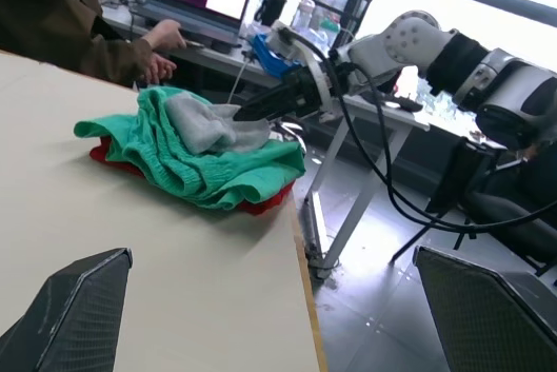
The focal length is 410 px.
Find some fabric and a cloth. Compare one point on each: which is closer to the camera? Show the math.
Fabric: at (37, 16), depth: about 81.6 cm
Cloth: at (205, 126), depth: about 46.9 cm
Comparison: 46.9 < 81.6
Closer: cloth
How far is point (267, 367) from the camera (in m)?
0.292
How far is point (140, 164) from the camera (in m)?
0.441
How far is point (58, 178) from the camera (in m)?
0.411
